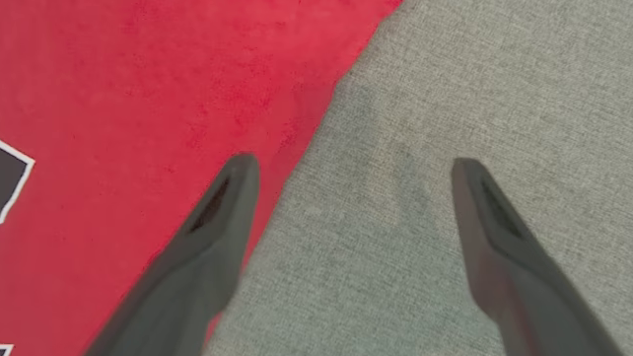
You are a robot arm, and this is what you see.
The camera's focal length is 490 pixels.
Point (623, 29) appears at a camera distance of 0.21 m.
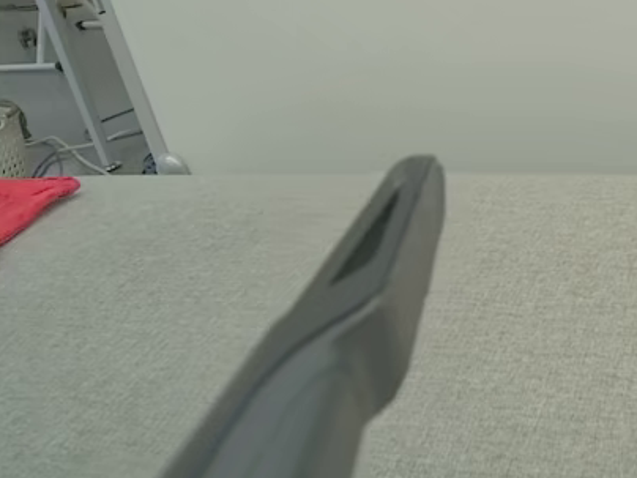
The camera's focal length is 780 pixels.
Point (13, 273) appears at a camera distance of 0.54 m.
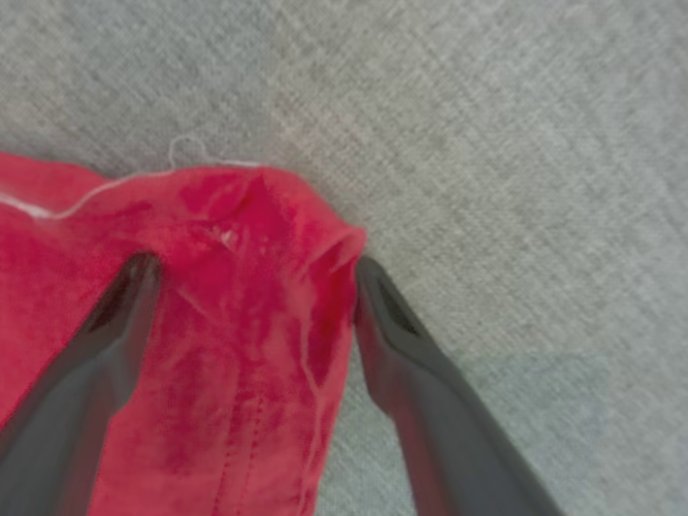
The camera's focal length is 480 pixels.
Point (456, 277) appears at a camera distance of 0.09 m.
